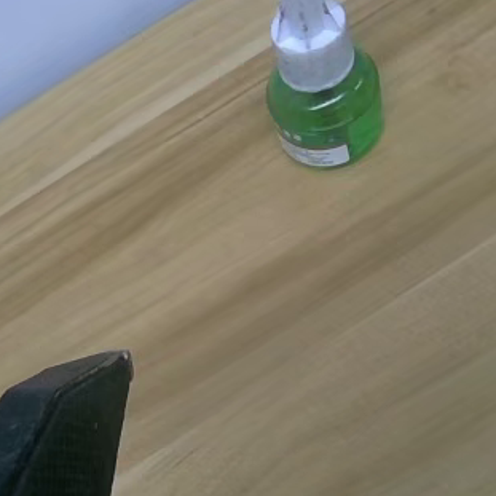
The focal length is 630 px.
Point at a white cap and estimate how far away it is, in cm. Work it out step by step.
Location: (311, 34)
Edges: (271, 31), (344, 14)
Apparent size = √((344 - 271)² + (31 - 14)²) = 75 px
True size ≈ 2.8 cm
Depth = focal length · true size / apparent size = 630 · 2.8 / 75 = 23.5 cm
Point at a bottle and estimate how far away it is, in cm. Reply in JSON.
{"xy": [324, 106], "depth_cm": 25.3}
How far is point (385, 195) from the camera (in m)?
0.269
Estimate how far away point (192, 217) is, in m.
0.288
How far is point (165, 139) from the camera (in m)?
0.308
